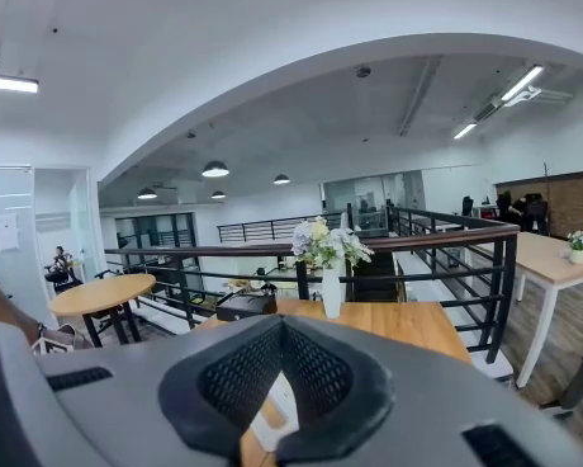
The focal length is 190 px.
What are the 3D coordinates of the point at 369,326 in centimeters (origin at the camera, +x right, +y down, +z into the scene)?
(29.3, 35.2, 66.2)

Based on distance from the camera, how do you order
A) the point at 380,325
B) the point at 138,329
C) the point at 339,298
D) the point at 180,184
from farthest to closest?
the point at 180,184 → the point at 138,329 → the point at 339,298 → the point at 380,325

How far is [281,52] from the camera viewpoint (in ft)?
3.185

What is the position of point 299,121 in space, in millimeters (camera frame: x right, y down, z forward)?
(219, -2808, 4370)

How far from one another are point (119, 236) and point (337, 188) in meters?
7.714

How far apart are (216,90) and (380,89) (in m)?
3.611

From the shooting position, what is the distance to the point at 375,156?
18.264 ft

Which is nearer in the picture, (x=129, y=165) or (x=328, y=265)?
(x=328, y=265)

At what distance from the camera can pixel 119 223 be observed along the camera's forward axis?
16.789 feet

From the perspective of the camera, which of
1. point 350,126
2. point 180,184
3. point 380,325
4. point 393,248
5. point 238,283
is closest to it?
point 380,325

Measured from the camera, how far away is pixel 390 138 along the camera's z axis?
17.503ft

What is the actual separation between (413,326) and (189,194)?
22.043 ft

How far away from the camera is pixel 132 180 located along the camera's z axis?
4887 mm

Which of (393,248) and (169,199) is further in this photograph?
(169,199)

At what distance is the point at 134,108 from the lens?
1717 mm

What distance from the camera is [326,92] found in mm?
3231

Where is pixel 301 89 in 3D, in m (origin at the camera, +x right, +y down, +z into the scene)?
(0.197, -2.728, 3.109)

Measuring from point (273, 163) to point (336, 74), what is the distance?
4.228m

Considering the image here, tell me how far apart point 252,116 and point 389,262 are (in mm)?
5354

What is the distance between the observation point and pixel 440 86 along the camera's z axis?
272.0 cm

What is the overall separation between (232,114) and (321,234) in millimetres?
4164

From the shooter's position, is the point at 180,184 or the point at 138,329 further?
the point at 180,184

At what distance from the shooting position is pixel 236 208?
293.24 inches
